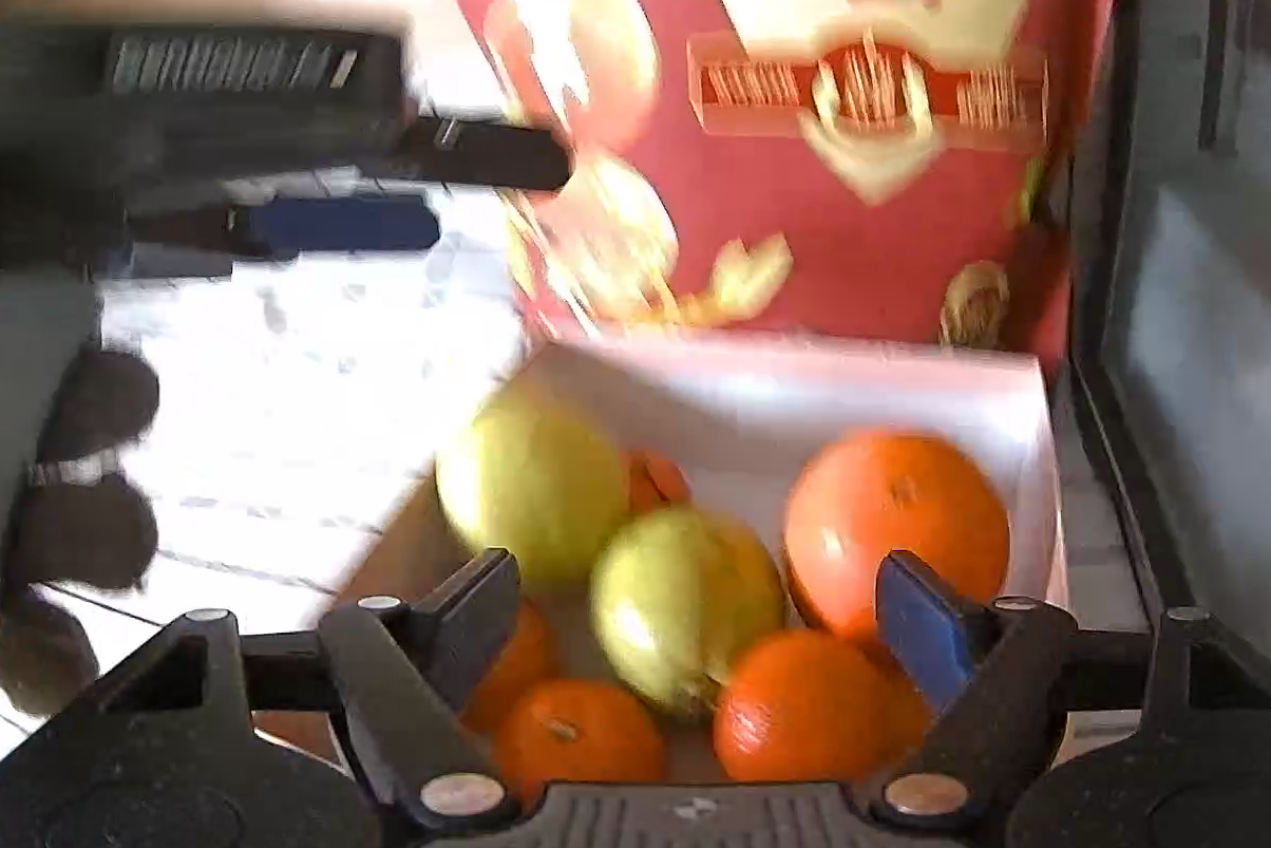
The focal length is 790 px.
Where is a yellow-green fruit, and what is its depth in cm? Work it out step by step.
Location: (683, 587)
Edges: (619, 676), (745, 525)
Apparent span = sqrt((745 - 619)^2 + (676 - 525)^2) = 197 px
True span: about 5.7 cm
Depth = focal length * true span / apparent span = 790 * 5.7 / 197 = 22.9 cm
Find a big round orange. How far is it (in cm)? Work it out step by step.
Location: (883, 492)
Edges: (786, 567), (994, 490)
Apparent span = sqrt((994 - 786)^2 + (567 - 490)^2) = 222 px
True span: about 6.2 cm
Depth = focal length * true span / apparent span = 790 * 6.2 / 222 = 22.1 cm
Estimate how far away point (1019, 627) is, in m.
0.087
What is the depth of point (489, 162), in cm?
15.7
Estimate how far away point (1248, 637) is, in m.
0.169
